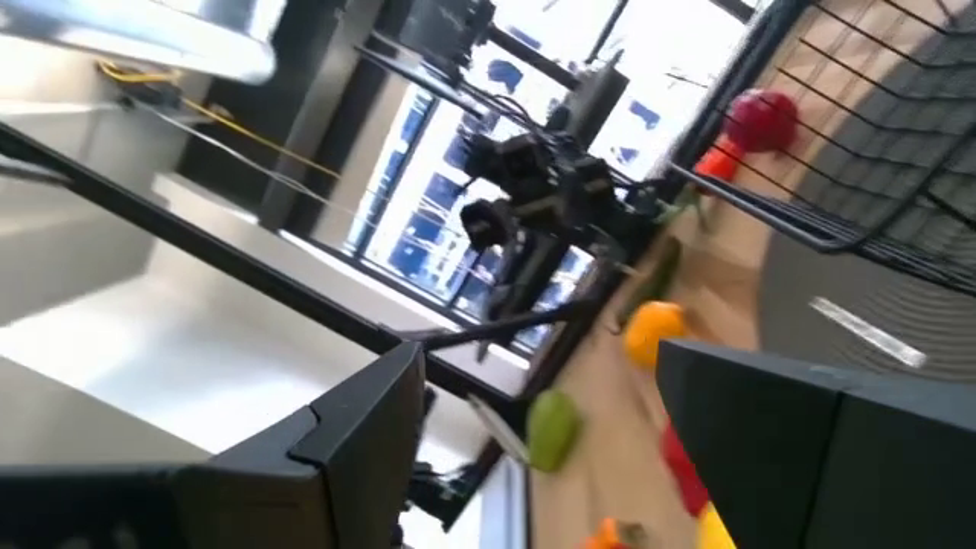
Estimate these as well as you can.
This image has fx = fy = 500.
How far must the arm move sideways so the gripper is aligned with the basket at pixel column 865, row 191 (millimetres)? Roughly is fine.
266 millimetres to the right
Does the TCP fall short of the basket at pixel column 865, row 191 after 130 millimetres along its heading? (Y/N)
Y
